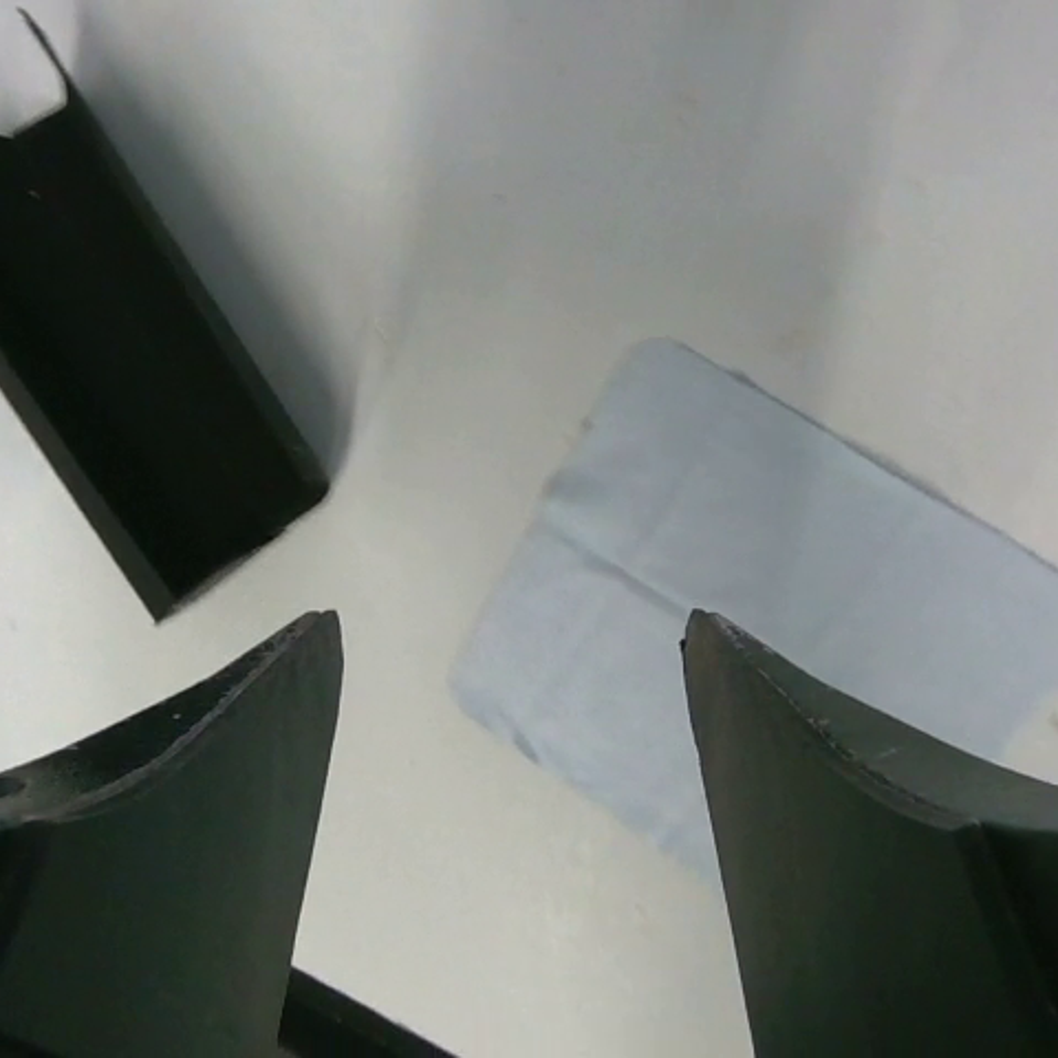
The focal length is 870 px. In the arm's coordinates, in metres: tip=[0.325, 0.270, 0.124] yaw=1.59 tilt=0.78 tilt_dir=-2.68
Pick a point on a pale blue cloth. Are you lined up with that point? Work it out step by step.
Pale blue cloth: at (699, 494)
Going straight down, the gripper lands at: (657, 525)
Offset right in the image ≈ 0.012 m
Offset up in the image ≈ 0.010 m
Image right, in the arm's axes = (cos(yaw), sin(yaw)) = (cos(1.59), sin(1.59)) = (-0.019, 1.000)
Image up, in the arm's axes = (-sin(yaw), cos(yaw)) = (-1.000, -0.019)
Move = offset right × image right + offset up × image up = 0.012 × (-0.019, 1.000) + 0.010 × (-1.000, -0.019) = (-0.010, 0.012) m
Target = tip + move = (0.325, 0.270) + (-0.010, 0.012) = (0.315, 0.282) m
Distance to move = √((-0.010)² + 0.012²) = 0.016 m
Lined up (within 0.02 m)? 0.016 < 0.02, so yes
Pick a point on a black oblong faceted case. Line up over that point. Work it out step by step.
Black oblong faceted case: at (98, 331)
Going straight down, the gripper lands at: (657, 525)
Offset right in the image ≈ -0.184 m
Offset up in the image ≈ 0.057 m
Image right, in the arm's axes = (cos(yaw), sin(yaw)) = (cos(1.59), sin(1.59)) = (-0.019, 1.000)
Image up, in the arm's axes = (-sin(yaw), cos(yaw)) = (-1.000, -0.019)
Move = offset right × image right + offset up × image up = -0.184 × (-0.019, 1.000) + 0.057 × (-1.000, -0.019) = (-0.054, -0.185) m
Target = tip + move = (0.325, 0.270) + (-0.054, -0.185) = (0.271, 0.085) m
Distance to move = √((-0.054)² + (-0.185)²) = 0.193 m
Lined up already (within 0.02 m)? 0.193 ≥ 0.02, so no
